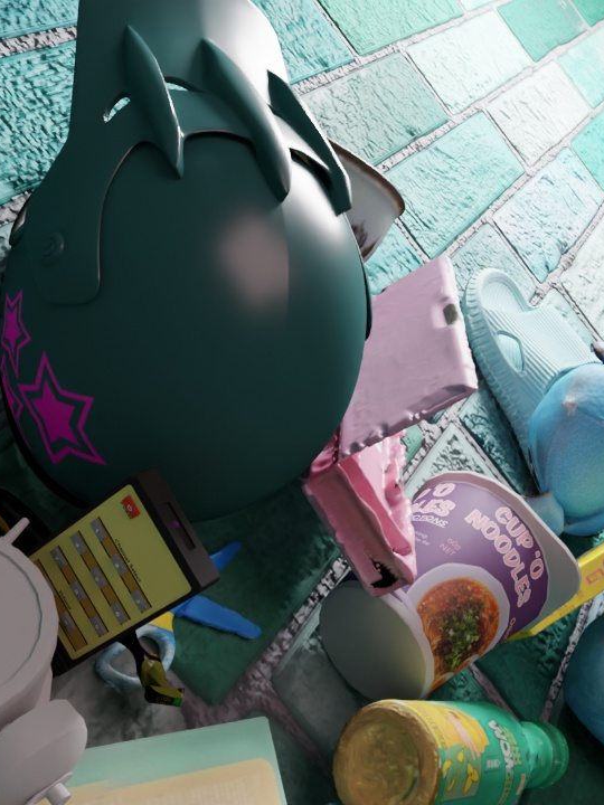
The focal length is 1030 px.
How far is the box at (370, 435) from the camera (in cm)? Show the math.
Edges: (449, 258), (350, 562)
Physical size ≈ 20.0 cm
Apparent size = sqrt((449 - 350)^2 + (562 - 258)^2) = 320 px
Distance from the camera = focal length * physical size / apparent size = 1030 * 20.0 / 320 = 64.4 cm
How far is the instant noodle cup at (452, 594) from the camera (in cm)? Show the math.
Edges: (331, 662), (536, 512)
Physical size ≈ 16.0 cm
Apparent size = sqrt((536 - 331)^2 + (662 - 512)^2) = 254 px
Distance from the camera = focal length * physical size / apparent size = 1030 * 16.0 / 254 = 64.9 cm
